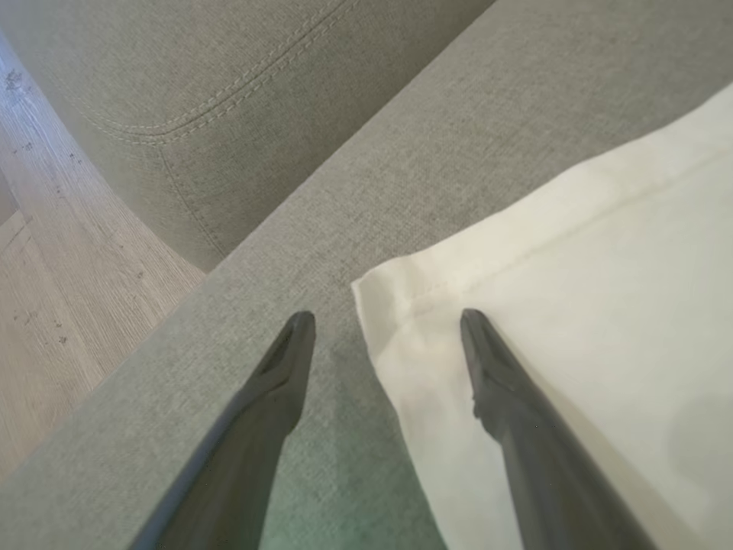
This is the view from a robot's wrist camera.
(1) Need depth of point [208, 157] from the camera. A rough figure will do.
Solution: 0.23 metres
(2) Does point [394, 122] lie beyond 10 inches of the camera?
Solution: no
